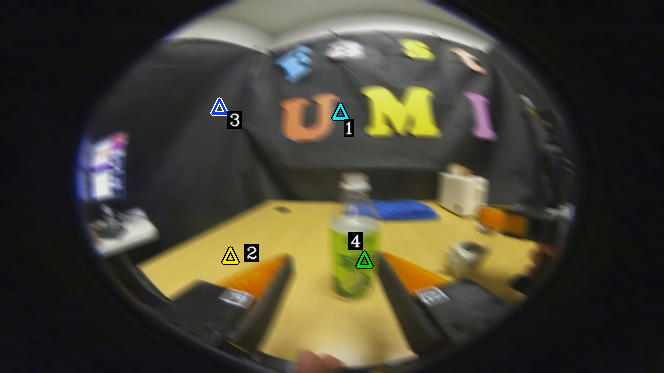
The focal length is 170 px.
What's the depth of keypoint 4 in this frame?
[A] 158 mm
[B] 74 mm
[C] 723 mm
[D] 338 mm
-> [A]
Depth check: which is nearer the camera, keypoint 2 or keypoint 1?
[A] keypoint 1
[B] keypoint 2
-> [B]
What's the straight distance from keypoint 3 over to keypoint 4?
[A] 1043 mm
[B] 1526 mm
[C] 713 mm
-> [A]
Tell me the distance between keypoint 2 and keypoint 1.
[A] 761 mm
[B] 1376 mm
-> [A]
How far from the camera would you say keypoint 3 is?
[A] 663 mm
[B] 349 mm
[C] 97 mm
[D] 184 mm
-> [A]
